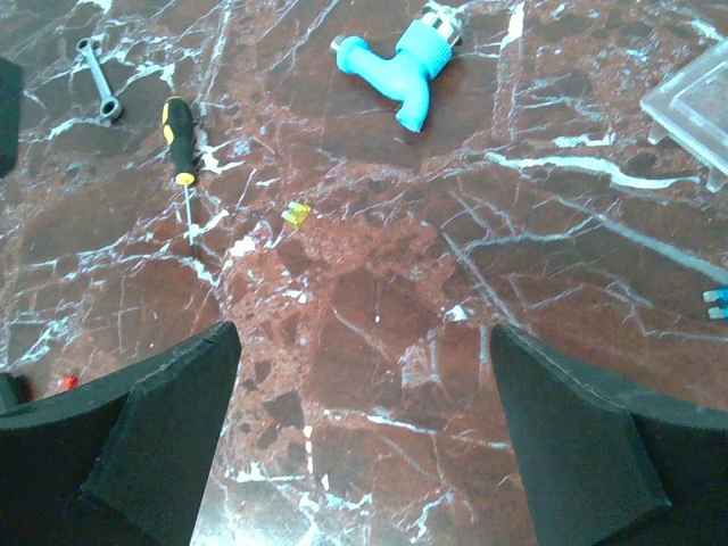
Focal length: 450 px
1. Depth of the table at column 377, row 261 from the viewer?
12.0 inches
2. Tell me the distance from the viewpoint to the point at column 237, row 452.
11.5 inches
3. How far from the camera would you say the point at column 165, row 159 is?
15.8 inches
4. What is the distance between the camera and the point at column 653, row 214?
10.3 inches
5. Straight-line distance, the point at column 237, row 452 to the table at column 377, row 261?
6.2 inches
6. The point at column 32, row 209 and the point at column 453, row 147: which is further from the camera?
The point at column 32, row 209
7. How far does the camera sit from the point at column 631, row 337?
9.6 inches
